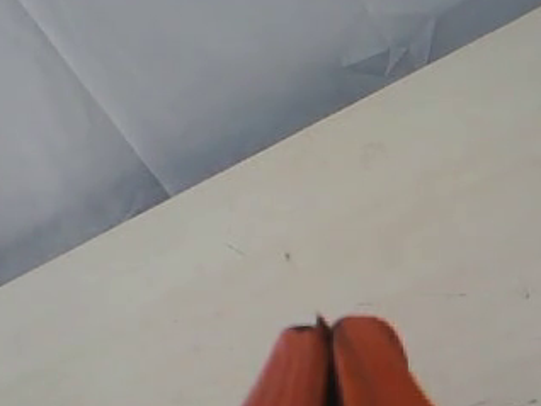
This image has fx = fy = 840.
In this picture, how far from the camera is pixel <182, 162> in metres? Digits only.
0.778

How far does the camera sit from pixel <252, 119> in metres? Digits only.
0.760

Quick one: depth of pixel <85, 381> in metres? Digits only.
0.562

